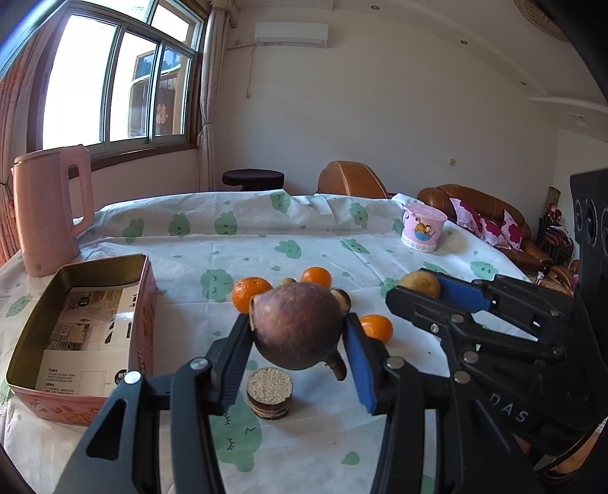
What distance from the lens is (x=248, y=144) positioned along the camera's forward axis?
2.316m

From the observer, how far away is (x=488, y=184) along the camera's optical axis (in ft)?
7.730

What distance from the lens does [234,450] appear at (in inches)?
4.64

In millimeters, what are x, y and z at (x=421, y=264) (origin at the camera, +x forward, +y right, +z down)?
(407, 241, 8)

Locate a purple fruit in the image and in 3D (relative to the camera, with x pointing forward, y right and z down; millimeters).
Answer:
(298, 327), at (99, 1, 30)

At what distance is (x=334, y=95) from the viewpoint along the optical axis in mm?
2043

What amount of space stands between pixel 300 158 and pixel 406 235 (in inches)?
87.20

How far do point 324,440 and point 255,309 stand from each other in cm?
11.8

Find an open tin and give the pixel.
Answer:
[81, 330]

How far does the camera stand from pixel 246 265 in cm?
33.8

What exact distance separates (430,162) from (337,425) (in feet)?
9.832

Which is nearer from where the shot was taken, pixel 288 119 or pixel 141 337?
pixel 141 337

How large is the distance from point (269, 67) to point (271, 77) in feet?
0.427

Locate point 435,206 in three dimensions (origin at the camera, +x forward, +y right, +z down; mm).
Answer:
(2162, 1499, -586)

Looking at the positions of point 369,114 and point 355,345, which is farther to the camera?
point 369,114

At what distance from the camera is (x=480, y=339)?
0.237 ft

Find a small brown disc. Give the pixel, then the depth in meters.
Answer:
(269, 391), 0.142 meters

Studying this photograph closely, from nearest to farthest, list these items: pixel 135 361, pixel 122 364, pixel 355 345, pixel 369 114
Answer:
1. pixel 355 345
2. pixel 135 361
3. pixel 122 364
4. pixel 369 114

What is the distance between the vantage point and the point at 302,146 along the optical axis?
2.340 metres

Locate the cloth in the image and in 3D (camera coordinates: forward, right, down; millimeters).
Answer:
(304, 235), at (457, 13, -48)

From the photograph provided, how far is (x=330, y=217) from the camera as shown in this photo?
48.2 centimetres
